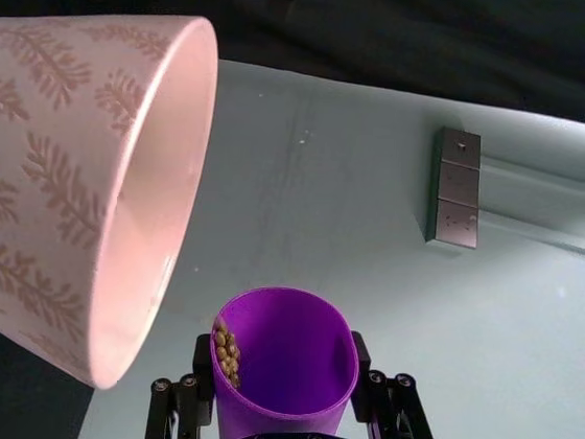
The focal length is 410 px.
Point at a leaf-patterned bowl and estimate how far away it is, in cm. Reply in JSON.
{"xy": [43, 186], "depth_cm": 9.1}
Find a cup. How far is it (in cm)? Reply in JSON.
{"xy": [282, 365], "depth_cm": 16.3}
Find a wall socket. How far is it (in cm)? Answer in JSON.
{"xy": [454, 189], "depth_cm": 85.3}
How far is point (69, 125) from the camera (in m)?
0.092
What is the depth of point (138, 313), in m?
0.181
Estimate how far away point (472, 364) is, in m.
0.758
